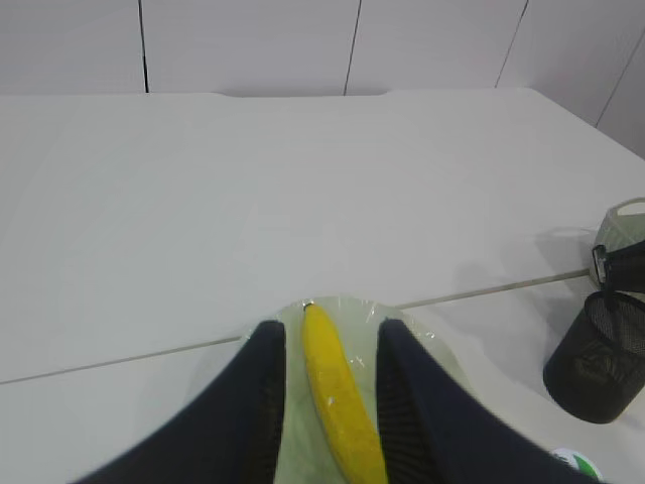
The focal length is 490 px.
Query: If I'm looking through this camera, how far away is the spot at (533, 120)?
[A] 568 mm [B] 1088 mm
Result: B
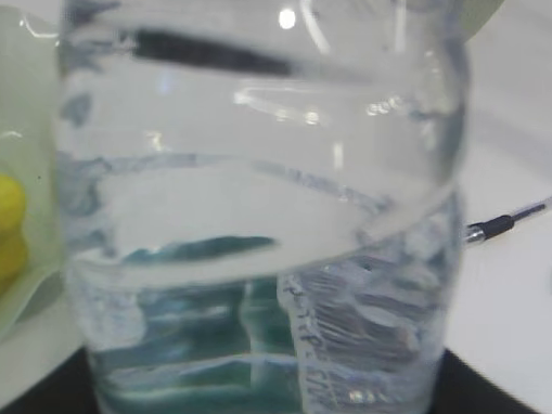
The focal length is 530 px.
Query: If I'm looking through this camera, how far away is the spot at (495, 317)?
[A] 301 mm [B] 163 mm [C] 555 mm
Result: A
